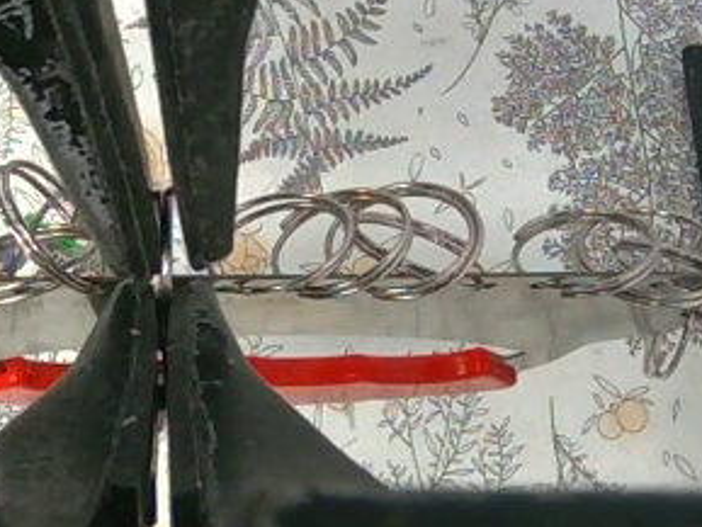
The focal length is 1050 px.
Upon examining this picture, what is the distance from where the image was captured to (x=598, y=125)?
0.38 m

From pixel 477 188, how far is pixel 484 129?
21mm

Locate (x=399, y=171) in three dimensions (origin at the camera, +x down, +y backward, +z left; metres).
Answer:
(-0.033, -0.373, -0.015)

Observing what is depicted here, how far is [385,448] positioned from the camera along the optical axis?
1.181 ft

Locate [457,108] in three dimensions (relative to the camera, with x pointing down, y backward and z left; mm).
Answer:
(-55, -377, -36)

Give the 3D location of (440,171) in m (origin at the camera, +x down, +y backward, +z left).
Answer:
(-0.033, -0.374, -0.029)

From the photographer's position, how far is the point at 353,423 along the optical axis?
0.36 meters

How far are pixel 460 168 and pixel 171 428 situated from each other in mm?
288

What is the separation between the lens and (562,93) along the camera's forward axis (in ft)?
1.24

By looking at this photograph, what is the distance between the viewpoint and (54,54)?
0.340 feet

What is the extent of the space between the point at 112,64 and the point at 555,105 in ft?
0.93

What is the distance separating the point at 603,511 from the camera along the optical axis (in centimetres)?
3.6

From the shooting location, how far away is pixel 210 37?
0.348ft

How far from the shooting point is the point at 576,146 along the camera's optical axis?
0.38m

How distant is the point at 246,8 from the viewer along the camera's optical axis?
0.342 ft
